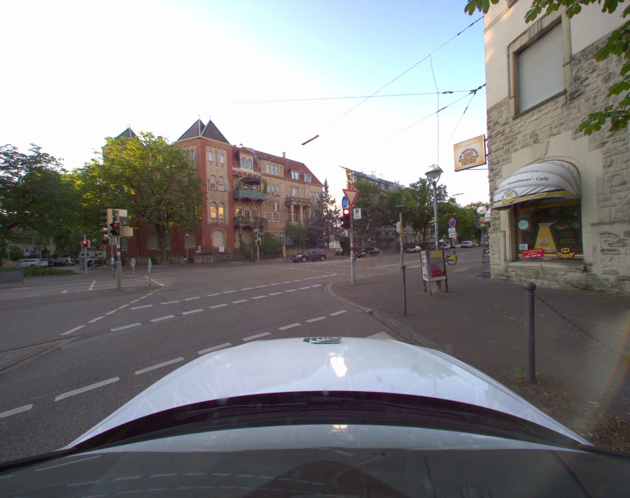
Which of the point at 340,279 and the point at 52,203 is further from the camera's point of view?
the point at 52,203

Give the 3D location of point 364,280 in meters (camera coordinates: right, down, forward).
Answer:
(2.10, 1.47, 10.87)

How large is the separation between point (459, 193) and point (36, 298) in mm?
42721

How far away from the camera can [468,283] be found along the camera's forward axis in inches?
314

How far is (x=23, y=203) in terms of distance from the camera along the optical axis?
18.5 meters

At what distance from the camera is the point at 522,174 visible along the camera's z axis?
6404 mm

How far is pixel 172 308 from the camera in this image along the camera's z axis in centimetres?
671

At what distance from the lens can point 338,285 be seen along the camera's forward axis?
964cm

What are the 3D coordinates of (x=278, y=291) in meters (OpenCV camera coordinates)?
(-1.52, 1.61, 8.70)

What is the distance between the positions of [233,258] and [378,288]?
2506 centimetres

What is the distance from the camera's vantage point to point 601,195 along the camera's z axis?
553 centimetres

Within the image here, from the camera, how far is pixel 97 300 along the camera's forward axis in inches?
318

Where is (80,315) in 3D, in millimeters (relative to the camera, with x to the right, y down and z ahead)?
(-6265, 1760, 6179)

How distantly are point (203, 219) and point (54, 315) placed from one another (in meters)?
27.4

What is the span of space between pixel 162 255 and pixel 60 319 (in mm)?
27008

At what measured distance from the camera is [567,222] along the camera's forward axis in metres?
6.68

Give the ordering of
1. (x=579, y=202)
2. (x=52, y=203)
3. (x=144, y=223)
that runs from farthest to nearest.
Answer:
(x=144, y=223) → (x=52, y=203) → (x=579, y=202)

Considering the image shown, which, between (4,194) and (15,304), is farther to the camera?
(4,194)

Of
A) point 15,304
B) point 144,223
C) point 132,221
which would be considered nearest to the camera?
point 15,304

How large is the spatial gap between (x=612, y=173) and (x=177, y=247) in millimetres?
38418

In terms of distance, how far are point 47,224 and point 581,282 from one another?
3619 centimetres

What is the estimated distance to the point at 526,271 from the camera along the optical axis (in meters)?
7.14

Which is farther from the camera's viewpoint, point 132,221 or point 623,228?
point 132,221
